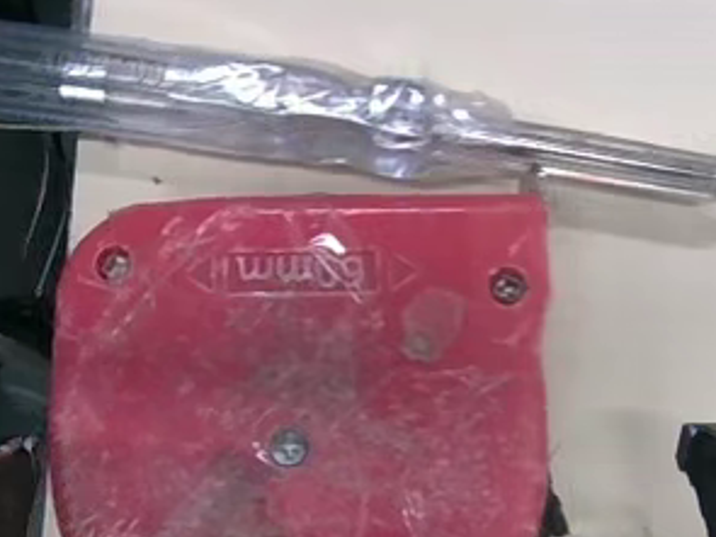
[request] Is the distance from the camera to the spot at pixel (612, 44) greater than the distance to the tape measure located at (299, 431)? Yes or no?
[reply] Yes
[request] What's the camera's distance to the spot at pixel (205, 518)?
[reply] From the viewpoint of this photo, the spot at pixel (205, 518) is 10.0 cm away.
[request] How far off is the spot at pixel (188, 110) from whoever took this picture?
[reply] Relative to the camera, the spot at pixel (188, 110) sits at a depth of 12.6 cm.
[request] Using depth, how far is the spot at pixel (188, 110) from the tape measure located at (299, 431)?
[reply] A straight line from the spot at pixel (188, 110) to the tape measure located at (299, 431) would be 4.8 cm long.
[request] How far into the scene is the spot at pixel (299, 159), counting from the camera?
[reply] The range from the camera to the spot at pixel (299, 159) is 12.6 cm.
